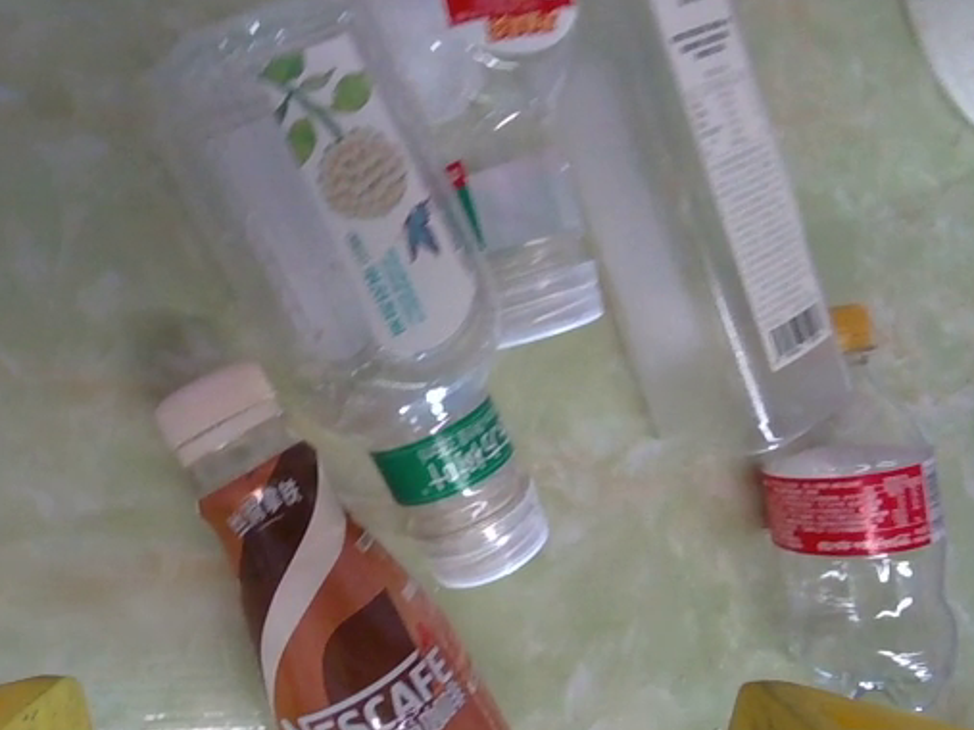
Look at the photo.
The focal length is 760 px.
Looking at the red-labelled bottle at (855, 540) and the leaf-labelled bottle at (344, 189), the one lying farther from the gripper's fingertips is the red-labelled bottle.
Relative to the brown Nescafe bottle at (390, 713), the leaf-labelled bottle at (344, 189) is, in the camera's directions, 1.1 centimetres to the left, 12.9 centimetres up and 0.8 centimetres back.
